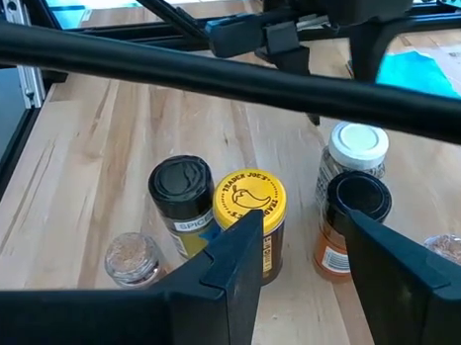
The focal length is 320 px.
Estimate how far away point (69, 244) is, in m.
0.30
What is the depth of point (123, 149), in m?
0.39
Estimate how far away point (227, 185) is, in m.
0.22
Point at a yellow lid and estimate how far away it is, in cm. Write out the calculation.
Position in the image: (248, 191)
Edges: (215, 195), (284, 205)
Span in the image = √((284 - 215)² + (205 - 195)²) = 70 px
Actual span ≈ 4.6 cm
Depth = focal length · actual span / span in the image = 320 · 4.6 / 70 = 21.0 cm
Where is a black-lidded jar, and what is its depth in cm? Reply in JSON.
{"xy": [181, 180], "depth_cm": 22.3}
